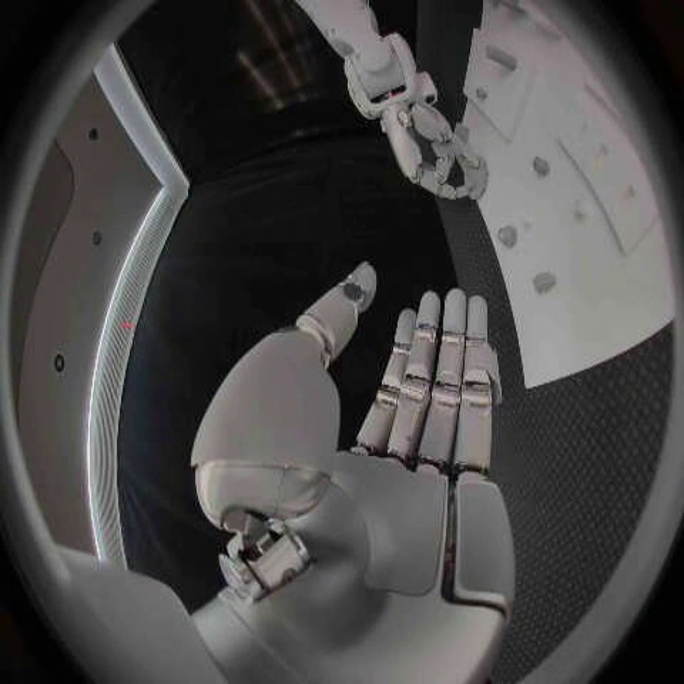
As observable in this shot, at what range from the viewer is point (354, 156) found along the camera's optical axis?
116.6 cm

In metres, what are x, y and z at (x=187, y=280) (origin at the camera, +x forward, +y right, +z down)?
(0.916, -0.959, -0.301)

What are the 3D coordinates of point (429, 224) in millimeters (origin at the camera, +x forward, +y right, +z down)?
(897, 441, -497)

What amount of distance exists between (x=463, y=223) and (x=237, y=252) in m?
1.055

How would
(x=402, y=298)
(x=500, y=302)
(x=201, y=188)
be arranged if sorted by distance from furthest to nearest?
(x=201, y=188) → (x=402, y=298) → (x=500, y=302)

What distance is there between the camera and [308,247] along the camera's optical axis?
89.1cm

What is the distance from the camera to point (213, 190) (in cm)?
123.2

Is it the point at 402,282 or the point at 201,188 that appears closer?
the point at 402,282

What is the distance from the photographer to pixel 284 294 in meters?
0.813

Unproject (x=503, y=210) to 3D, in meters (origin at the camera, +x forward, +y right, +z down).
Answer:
(0.189, 0.216, -0.145)

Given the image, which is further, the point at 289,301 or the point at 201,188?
the point at 201,188

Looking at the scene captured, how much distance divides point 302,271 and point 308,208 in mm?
378

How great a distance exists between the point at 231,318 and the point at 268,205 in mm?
642

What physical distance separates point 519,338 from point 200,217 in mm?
1804

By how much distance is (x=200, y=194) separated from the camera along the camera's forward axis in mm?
1251

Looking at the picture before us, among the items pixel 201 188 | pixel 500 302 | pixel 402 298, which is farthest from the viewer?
pixel 201 188

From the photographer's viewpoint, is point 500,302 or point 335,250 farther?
point 335,250

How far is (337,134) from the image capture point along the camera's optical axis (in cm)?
127.0

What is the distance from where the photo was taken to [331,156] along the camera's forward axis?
118.8 cm

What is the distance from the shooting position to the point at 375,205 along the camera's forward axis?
960 millimetres

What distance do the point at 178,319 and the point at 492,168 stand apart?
4.276 feet

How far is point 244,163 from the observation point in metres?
1.317

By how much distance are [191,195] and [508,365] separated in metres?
2.293
